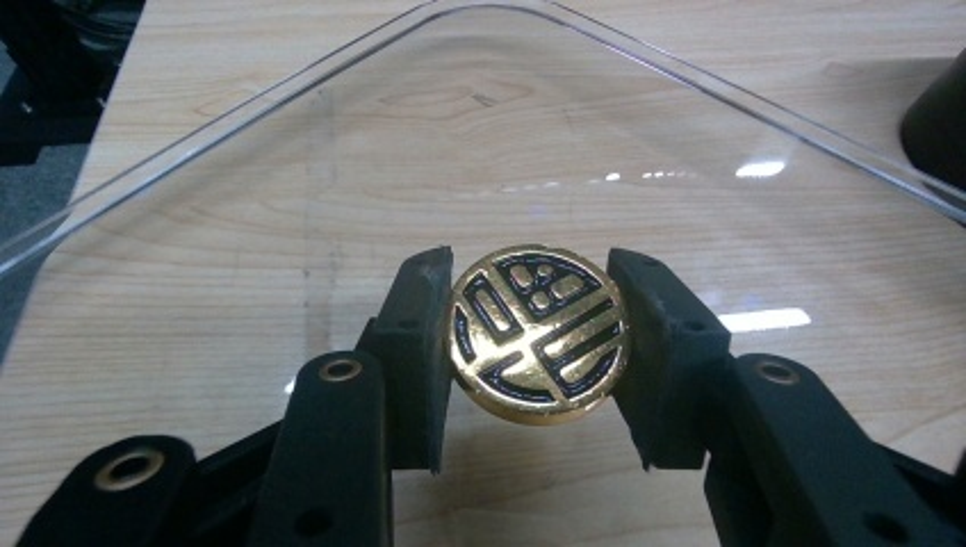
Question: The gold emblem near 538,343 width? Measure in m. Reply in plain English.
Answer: A gripper closing on the gold emblem near 538,343 needs an opening of about 0.031 m.

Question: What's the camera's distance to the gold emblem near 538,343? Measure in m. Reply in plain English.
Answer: The camera's distance to the gold emblem near 538,343 comes out to 0.085 m.

